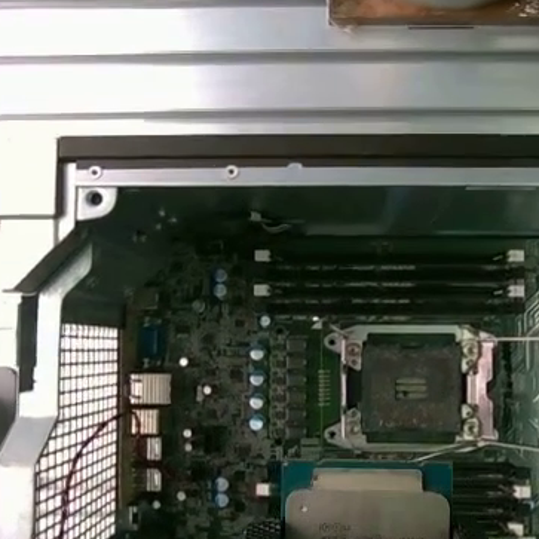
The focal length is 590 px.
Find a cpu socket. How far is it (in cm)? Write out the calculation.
Position in the image: (415, 382)
Edge pixels: (342, 388), (487, 388)
Size in the image = 487 - 342 = 145 px
Physical size ≈ 8.5 cm
Distance from the camera = focal length · physical size / size in the image = 590 · 8.5 / 145 = 34.6 cm
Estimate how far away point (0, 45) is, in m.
0.393
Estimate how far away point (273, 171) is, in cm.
21.1
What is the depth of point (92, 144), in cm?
21.2
